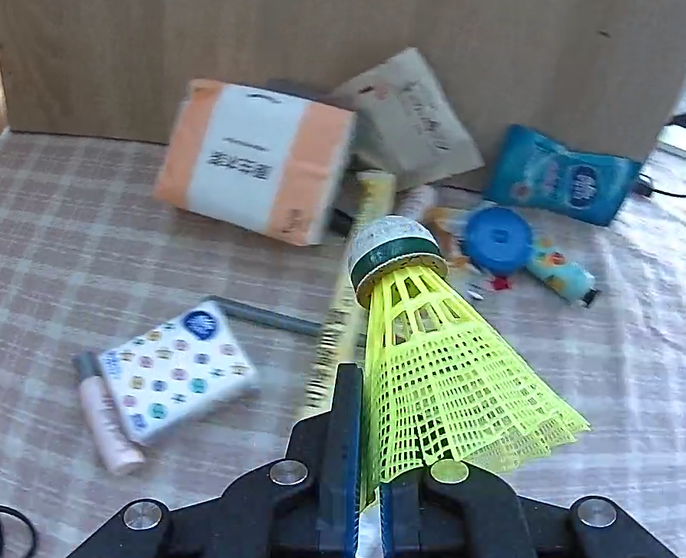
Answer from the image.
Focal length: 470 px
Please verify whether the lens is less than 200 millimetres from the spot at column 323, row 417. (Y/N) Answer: Y
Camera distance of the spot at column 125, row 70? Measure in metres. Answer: 0.300
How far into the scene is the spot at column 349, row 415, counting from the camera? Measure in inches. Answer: 3.8
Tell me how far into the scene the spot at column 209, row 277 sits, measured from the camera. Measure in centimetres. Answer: 29.3
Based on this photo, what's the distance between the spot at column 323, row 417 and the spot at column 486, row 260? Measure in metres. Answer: 0.232
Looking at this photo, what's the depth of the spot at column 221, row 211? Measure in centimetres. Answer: 27.8
